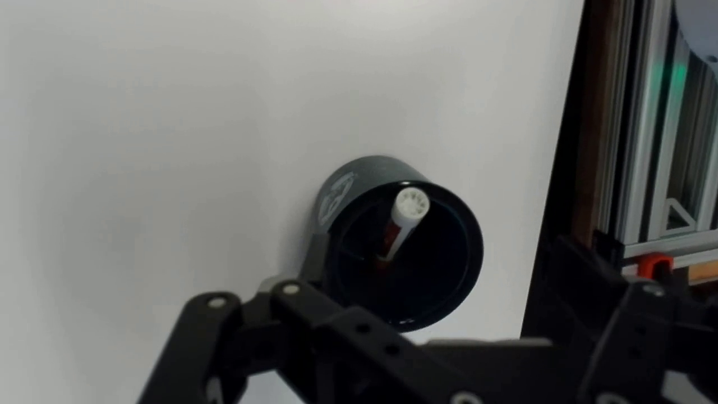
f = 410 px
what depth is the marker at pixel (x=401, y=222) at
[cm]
24.1 centimetres.
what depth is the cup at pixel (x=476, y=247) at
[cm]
26.5 centimetres.
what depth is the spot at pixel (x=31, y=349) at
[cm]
31.5 centimetres.
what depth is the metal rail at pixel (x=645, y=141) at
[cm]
35.7 centimetres.
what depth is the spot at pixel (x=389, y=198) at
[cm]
24.6 centimetres.
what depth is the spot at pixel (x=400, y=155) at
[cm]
32.1 centimetres.
